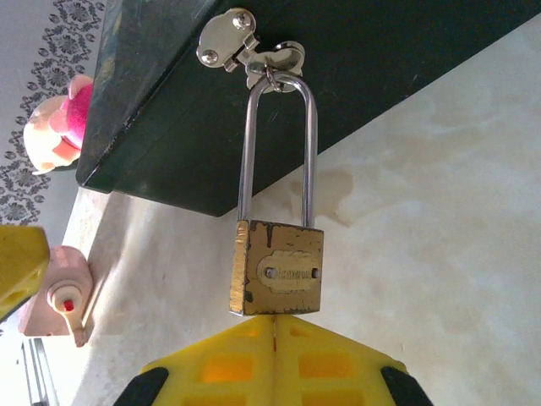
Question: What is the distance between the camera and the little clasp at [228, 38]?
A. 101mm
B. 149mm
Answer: A. 101mm

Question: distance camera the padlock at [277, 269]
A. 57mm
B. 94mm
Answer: B. 94mm

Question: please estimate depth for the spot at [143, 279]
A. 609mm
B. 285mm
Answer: B. 285mm

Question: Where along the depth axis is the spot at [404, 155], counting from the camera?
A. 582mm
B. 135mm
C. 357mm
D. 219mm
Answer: B. 135mm

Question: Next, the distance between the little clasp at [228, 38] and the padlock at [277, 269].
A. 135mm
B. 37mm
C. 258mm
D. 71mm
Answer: D. 71mm

